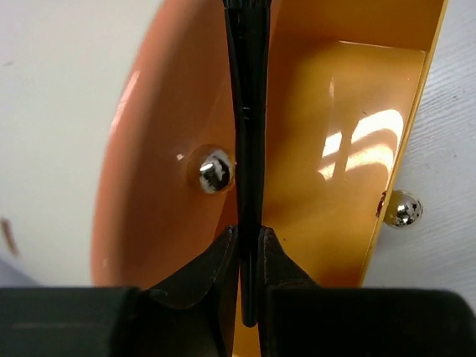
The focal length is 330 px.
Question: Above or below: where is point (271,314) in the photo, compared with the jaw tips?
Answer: Below

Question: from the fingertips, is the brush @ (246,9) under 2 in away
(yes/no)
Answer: No

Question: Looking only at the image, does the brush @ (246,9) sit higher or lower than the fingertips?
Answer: Higher

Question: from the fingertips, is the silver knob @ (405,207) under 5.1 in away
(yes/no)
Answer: Yes

